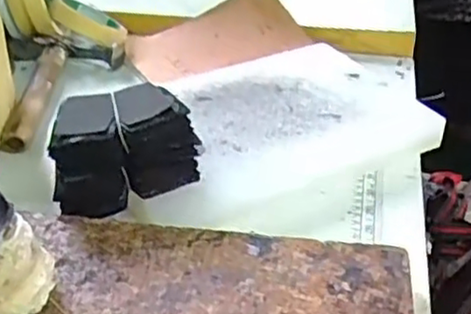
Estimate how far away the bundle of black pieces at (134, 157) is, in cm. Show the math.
Endpoints: (48, 145), (201, 144)
Actual span ≈ 12.0 cm
Span in pixels = √((201 - 48)² + (145 - 144)²) = 153 px
Focal length ≈ 690 px
Distance from the camera = focal length × actual span / span in pixels = 690 × 12.0 / 153 = 54.1 cm
